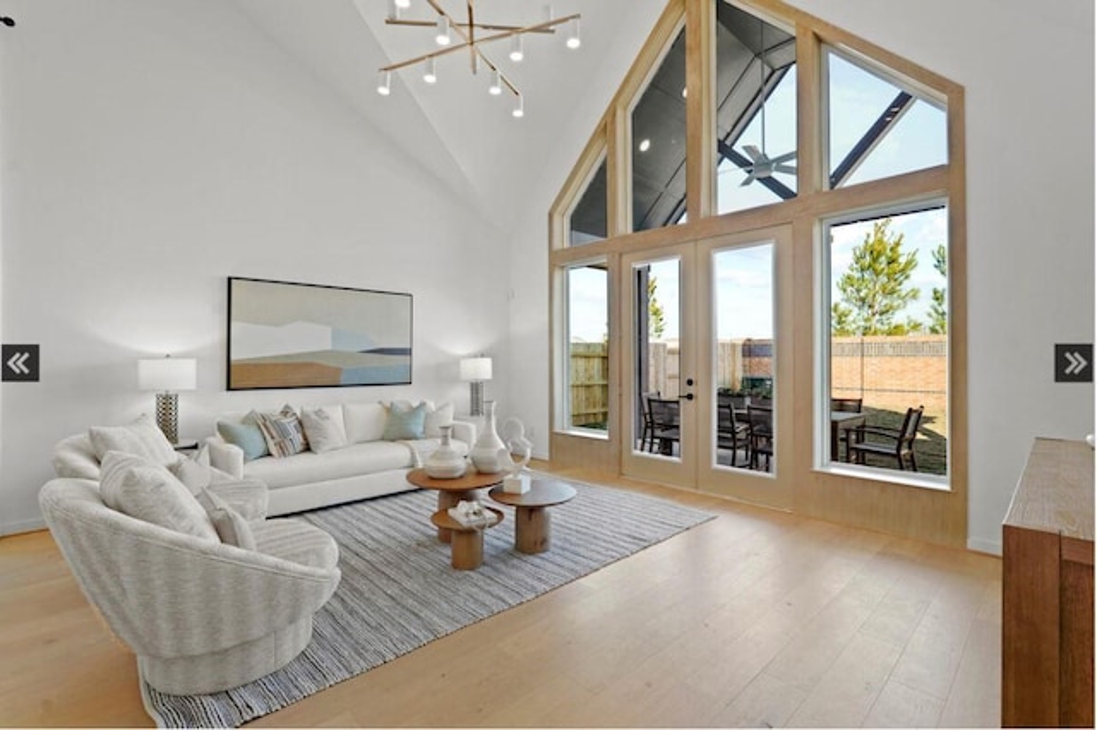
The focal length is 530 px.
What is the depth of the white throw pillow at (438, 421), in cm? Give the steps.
Edges: (437, 405), (437, 438)
Actual size ≈ 32.1 cm
Size in pixels = 438 − 405 = 33 px
Distance = focal length × actual size ÷ size in pixels = 530 × 32.1 ÷ 33 = 515.5 cm
